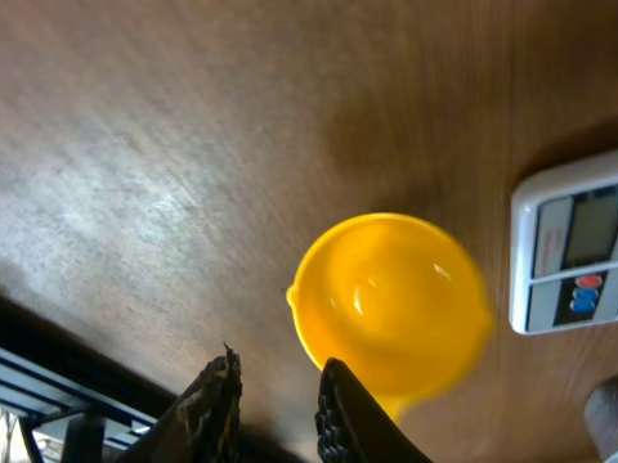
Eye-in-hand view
<question>The scoop at (386,293): left or right of the hand?</question>
<answer>Right.</answer>
<question>Find the distance between the scoop at (386,293) and the camera. Give it in cm. Don't use digits.</question>
<answer>Sixteen centimetres.</answer>
